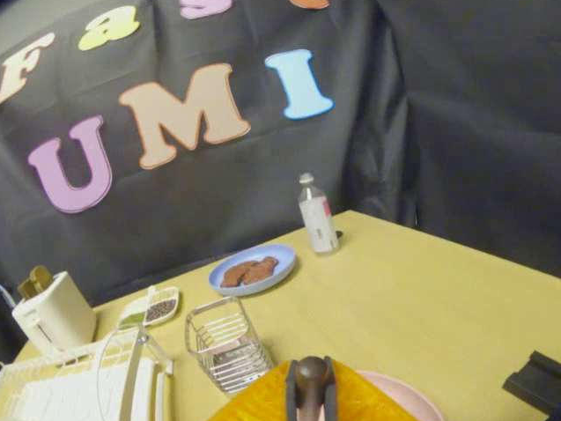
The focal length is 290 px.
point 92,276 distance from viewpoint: 0.83 m
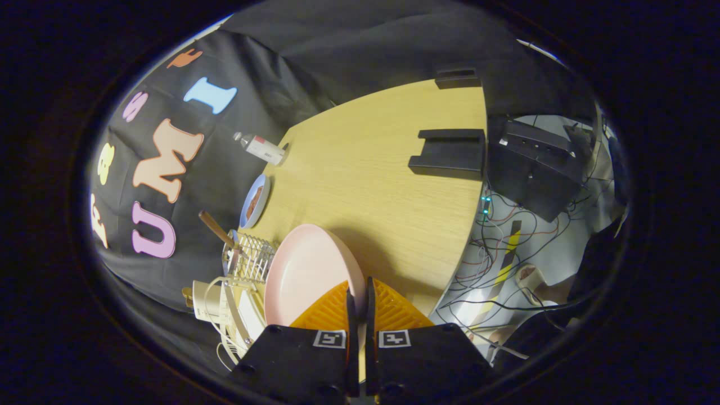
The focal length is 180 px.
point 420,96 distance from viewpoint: 0.24 m
